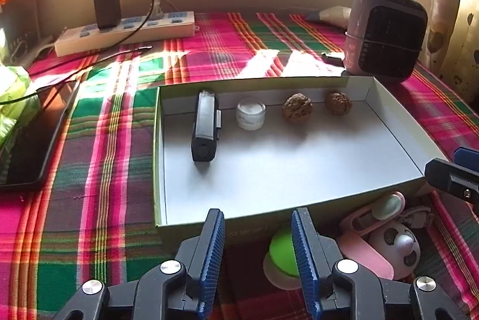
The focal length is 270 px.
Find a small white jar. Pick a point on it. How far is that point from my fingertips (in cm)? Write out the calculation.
Where the fingertips would meet: pixel (256, 217), depth ~ 13.1 cm
Small white jar: pixel (250, 113), depth ~ 23.5 cm
Ahead = object depth - fingertip depth = 23.5 - 13.1 = 10.4 cm
Right of the fingertips ~ -0.6 cm
Down from the fingertips ~ -6.6 cm
Total distance = sqrt(ahead**2 + right**2 + down**2) = sqrt(10.4**2 + (-0.6)**2 + (-6.6)**2) = 12.3 cm
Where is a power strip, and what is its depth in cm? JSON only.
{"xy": [124, 32], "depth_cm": 35.7}
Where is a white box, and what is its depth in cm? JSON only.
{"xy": [394, 131], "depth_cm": 26.1}
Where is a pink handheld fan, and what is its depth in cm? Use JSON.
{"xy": [369, 235], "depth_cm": 16.2}
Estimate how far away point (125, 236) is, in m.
0.159
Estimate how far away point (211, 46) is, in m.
0.376
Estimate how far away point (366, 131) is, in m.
0.262
